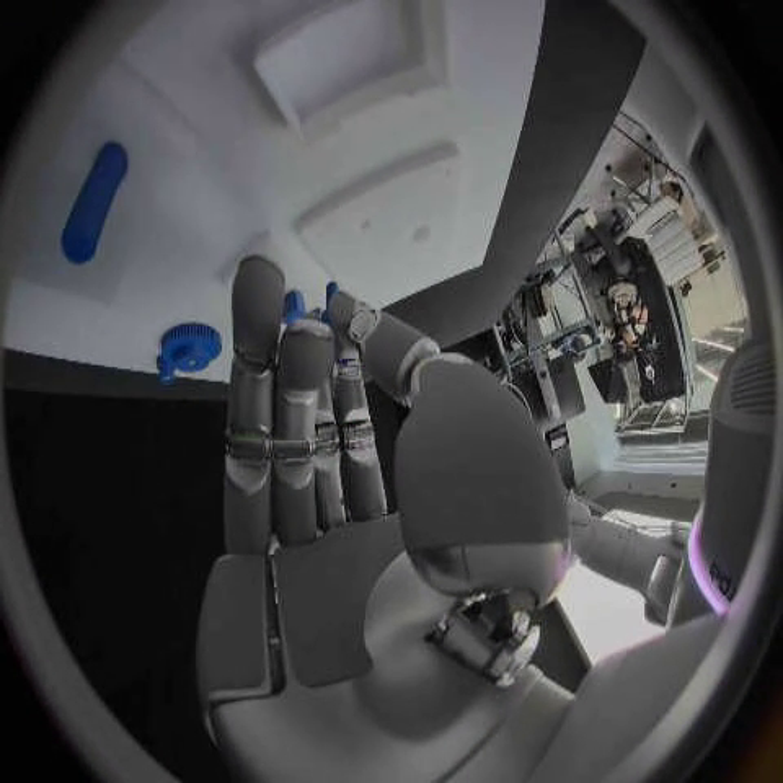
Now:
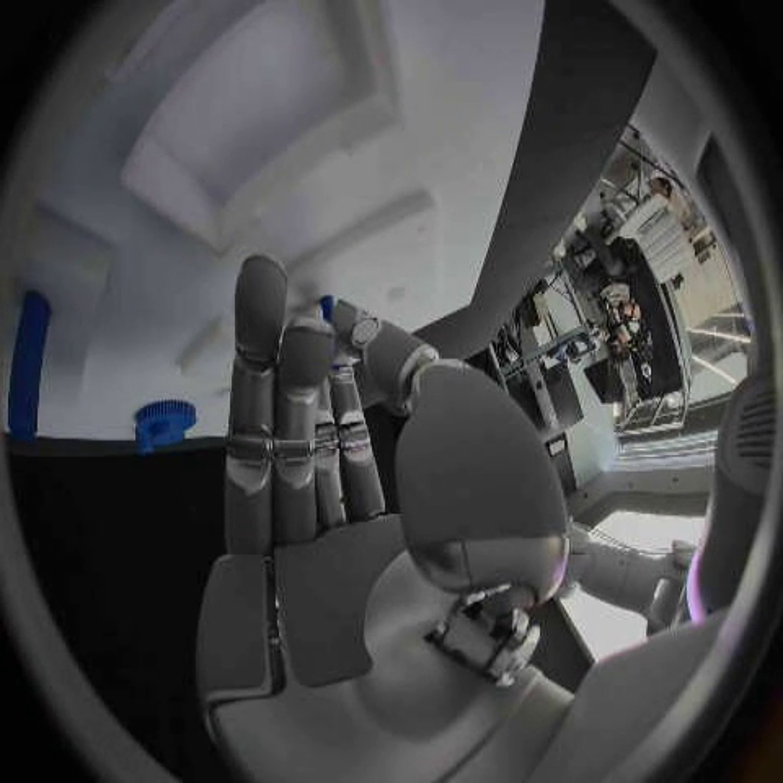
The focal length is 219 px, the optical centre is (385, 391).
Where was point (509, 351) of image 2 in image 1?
[514, 341]
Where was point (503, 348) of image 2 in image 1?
[508, 337]
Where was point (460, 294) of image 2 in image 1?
[474, 250]
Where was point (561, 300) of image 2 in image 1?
[568, 294]
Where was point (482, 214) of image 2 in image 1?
[496, 170]
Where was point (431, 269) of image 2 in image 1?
[452, 215]
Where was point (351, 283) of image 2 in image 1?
[387, 212]
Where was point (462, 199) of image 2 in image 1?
[481, 153]
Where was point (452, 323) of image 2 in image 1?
[464, 285]
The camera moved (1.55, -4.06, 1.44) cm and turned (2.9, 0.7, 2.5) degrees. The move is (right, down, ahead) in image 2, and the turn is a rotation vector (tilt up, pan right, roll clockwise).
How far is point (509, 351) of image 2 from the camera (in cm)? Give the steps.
In image 1: (514, 341)
Lens distortion: too large to triangulate
Depth by eye ≈ 187.7 cm
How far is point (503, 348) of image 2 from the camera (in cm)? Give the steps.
In image 1: (508, 337)
Lens distortion: too large to triangulate
Depth by eye ≈ 190.5 cm
